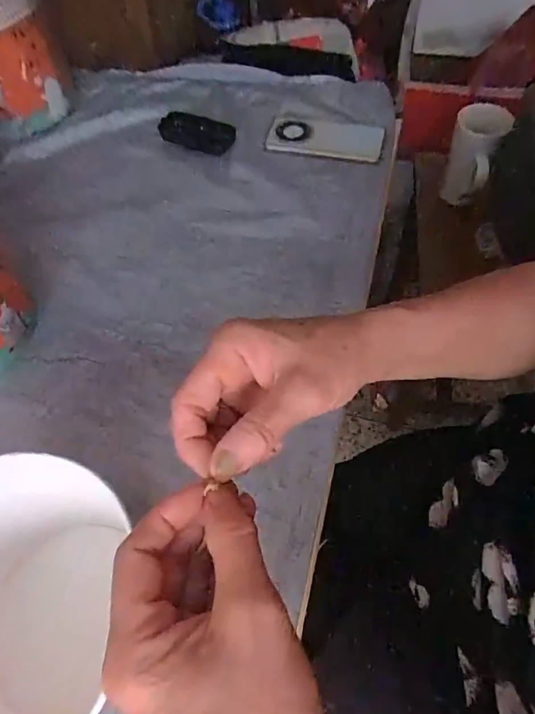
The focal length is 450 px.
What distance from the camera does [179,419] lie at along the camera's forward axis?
241 mm

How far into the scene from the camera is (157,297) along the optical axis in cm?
50.9

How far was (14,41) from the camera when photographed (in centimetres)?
57.8

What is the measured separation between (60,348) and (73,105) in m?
0.413

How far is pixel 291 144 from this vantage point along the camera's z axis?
0.626m

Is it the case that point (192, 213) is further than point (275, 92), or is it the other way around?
point (275, 92)

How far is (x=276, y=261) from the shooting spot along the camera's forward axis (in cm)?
53.0

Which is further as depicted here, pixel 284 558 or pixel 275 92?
pixel 275 92

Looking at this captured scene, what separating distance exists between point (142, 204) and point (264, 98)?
0.849ft

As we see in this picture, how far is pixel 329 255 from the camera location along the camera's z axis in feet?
1.787

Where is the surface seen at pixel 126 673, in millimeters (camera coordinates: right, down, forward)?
(-54, 121, 174)

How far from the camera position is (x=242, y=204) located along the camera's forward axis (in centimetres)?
57.0

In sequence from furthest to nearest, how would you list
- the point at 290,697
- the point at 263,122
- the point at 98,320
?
the point at 263,122 → the point at 98,320 → the point at 290,697

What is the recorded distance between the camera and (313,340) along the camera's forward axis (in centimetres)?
25.0

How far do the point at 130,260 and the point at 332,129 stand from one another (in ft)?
1.131

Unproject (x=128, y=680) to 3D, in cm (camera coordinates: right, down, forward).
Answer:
(-5.3, 12.3, 17.2)

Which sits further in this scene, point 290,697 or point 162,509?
point 162,509

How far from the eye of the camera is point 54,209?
0.560 m

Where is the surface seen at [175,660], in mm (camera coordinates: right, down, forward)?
(-36, 119, 177)

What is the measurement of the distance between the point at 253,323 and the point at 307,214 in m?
0.355

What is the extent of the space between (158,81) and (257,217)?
0.320 m

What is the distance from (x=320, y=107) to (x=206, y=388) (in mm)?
565

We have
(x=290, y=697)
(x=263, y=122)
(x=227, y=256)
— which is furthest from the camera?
(x=263, y=122)
